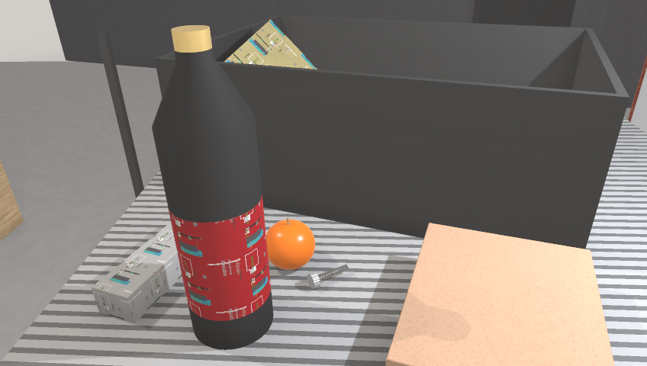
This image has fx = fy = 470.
What's the z-distance of the bolt at (317, 279) from the camera?
Answer:
around 55.7 cm
What's the z-distance of the point at (476, 343) from the camera?
Answer:
around 41.3 cm
What's the z-distance of the bottle at (214, 195) from the camera?
Answer:
around 40.2 cm
What's the z-distance of the point at (36, 276) from the camera?
Answer:
around 197.4 cm
